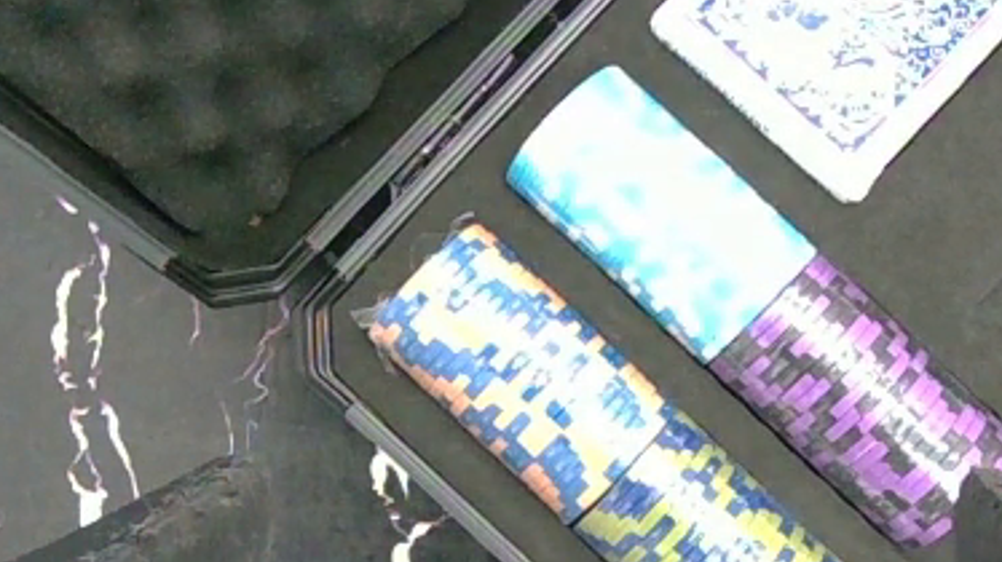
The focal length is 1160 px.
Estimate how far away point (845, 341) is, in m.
0.268
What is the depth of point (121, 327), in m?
0.335
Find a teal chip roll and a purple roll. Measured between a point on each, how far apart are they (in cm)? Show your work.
Teal chip roll: at (617, 175), depth ~ 27.3 cm
Purple roll: at (885, 424), depth ~ 26.7 cm
Offset across the image ~ 8.5 cm
Depth offset = 27.3 - 26.7 = 0.6 cm
Total distance = sqrt(offset across the image**2 + depth offset**2) = sqrt(8.5**2 + 0.6**2) = 8.5 cm
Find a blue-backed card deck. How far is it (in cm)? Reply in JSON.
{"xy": [855, 1], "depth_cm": 28.0}
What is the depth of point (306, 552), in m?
0.333
